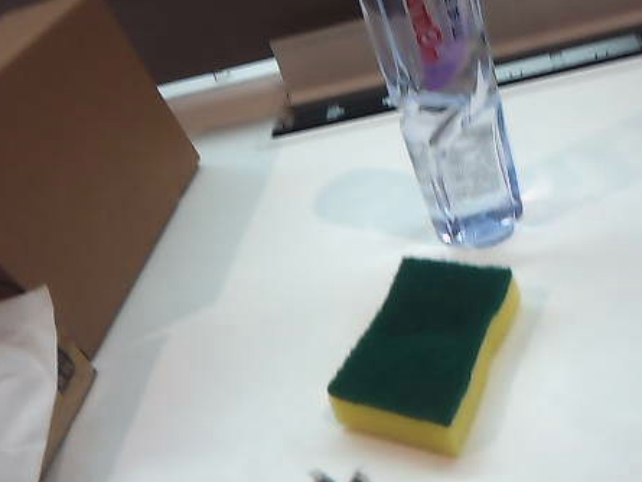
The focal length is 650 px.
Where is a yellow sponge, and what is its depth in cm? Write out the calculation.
Location: (427, 351)
Opposite edges: (387, 437), (458, 262)
Apparent size = sqrt((458 - 387)**2 + (437 - 262)**2) = 189 px
Actual size ~ 10.5 cm
Depth = focal length * actual size / apparent size = 650 * 10.5 / 189 = 36.1 cm
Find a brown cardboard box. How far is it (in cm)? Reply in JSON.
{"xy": [45, 146], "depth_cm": 43.2}
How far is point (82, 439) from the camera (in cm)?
39.4
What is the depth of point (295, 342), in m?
0.41
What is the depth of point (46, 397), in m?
0.36
